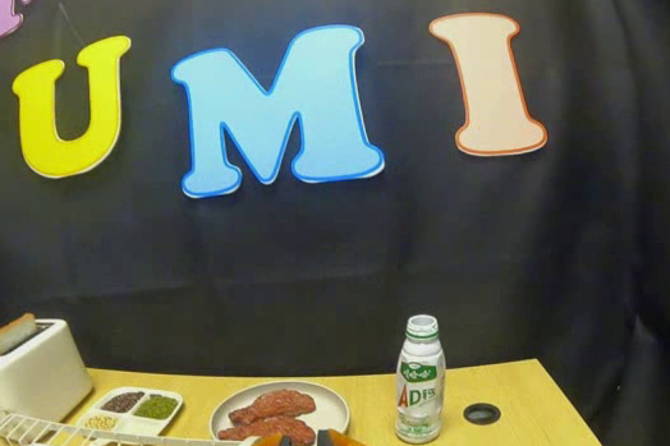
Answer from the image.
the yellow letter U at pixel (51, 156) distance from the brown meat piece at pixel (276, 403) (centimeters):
69.9
